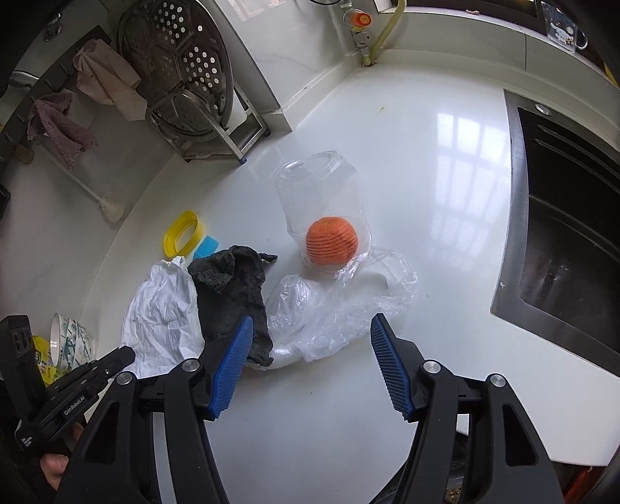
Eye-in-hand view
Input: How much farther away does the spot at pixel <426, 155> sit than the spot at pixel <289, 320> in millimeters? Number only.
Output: 60
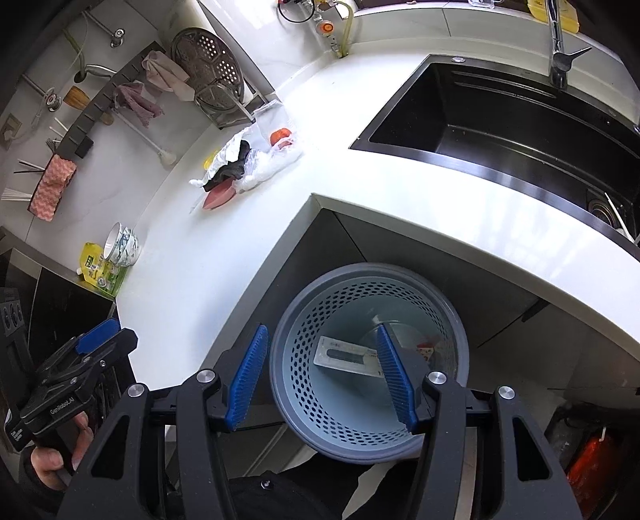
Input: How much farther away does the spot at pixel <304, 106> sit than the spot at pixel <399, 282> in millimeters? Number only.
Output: 166
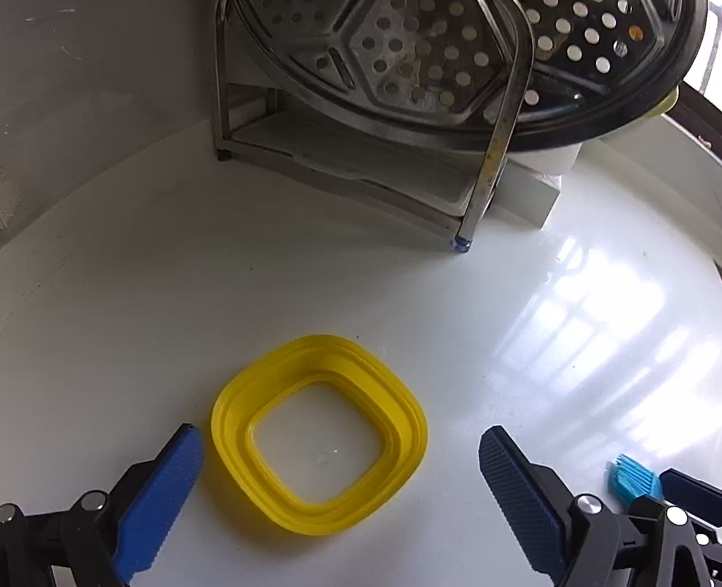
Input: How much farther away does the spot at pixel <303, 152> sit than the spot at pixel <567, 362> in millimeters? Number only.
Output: 68
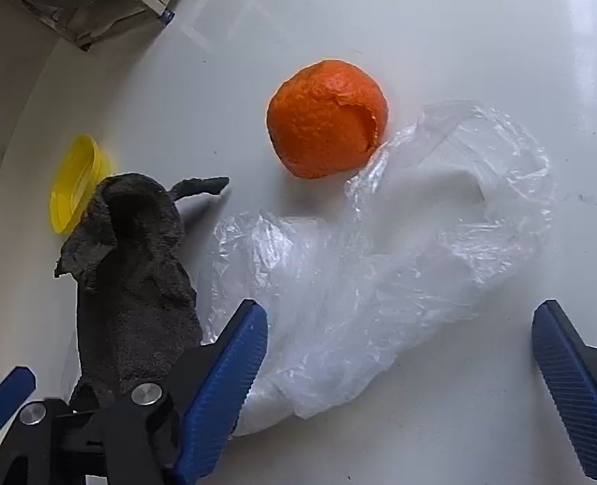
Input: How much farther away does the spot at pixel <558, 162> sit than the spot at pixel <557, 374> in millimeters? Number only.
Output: 30
